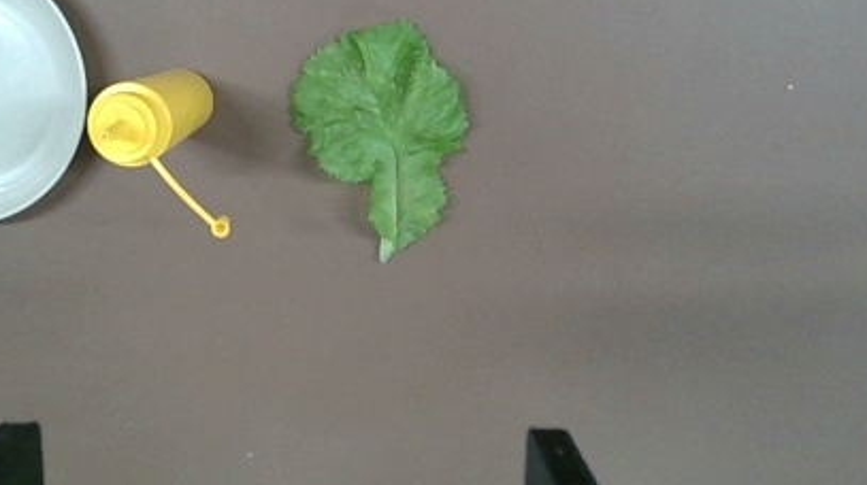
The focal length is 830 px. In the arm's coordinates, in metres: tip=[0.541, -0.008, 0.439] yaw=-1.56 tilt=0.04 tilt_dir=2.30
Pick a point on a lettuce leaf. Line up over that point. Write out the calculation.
Lettuce leaf: pixel (382, 118)
Spot straight below the gripper: (344, 146)
Gap right in the picture ~ 0.026 m
Gap up in the picture ~ 0.020 m
Picture right, in the arm's axes = (cos(yaw), sin(yaw)) = (cos(-1.56), sin(-1.56)) = (0.011, -1.000)
Picture up, in the arm's axes = (-sin(yaw), cos(yaw)) = (1.000, 0.011)
Move = gap right * picture right + gap up * picture up = 0.026 * (0.011, -1.000) + 0.020 * (1.000, 0.011) = (0.020, -0.026) m
Target = tip + move = (0.541, -0.008) + (0.020, -0.026) = (0.561, -0.034) m
Distance to move = sqrt(0.020**2 + (-0.026)**2) = 0.033 m
Lined up to begin with (within 0.02 m)? 0.033 >= 0.02, so no
